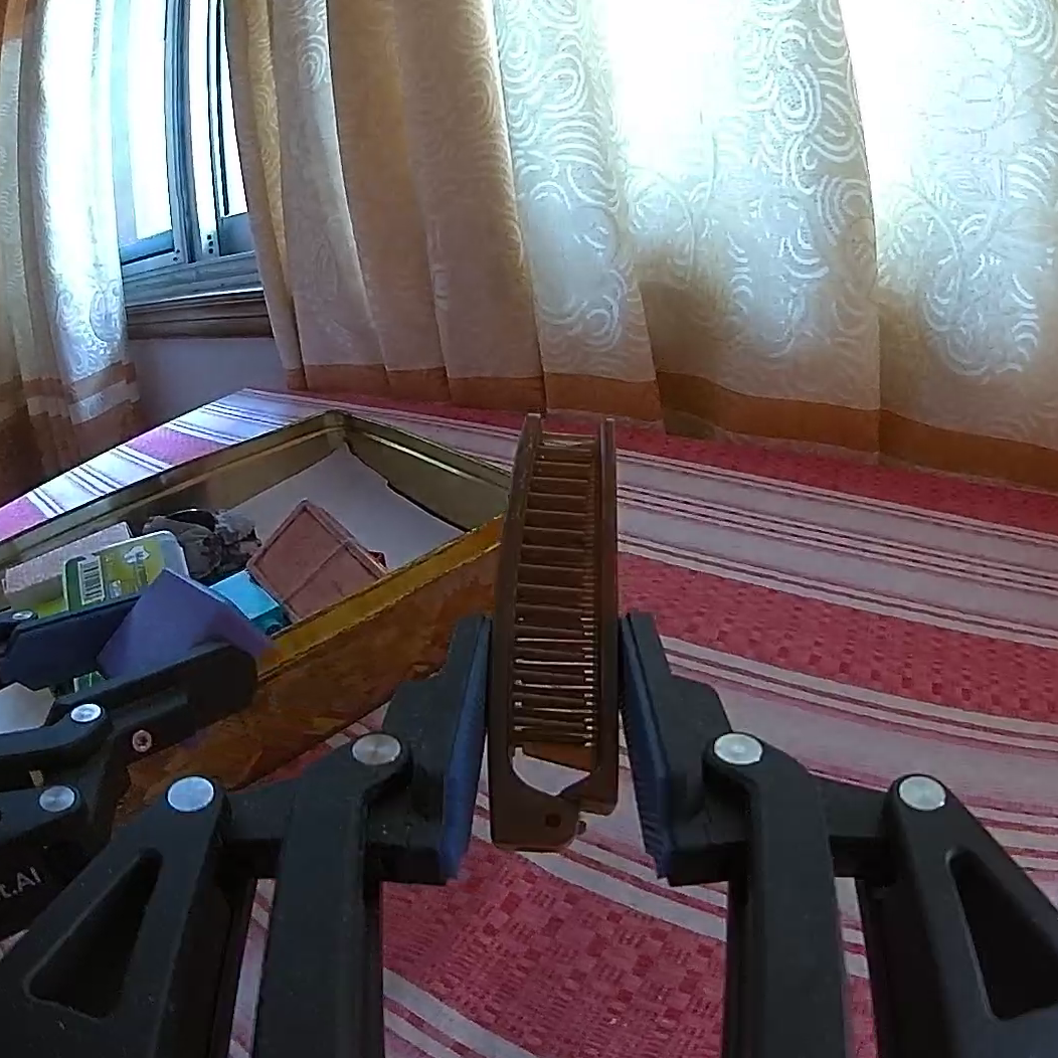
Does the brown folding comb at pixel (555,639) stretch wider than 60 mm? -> No.
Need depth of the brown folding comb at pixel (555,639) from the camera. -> Roughly 0.114 m.
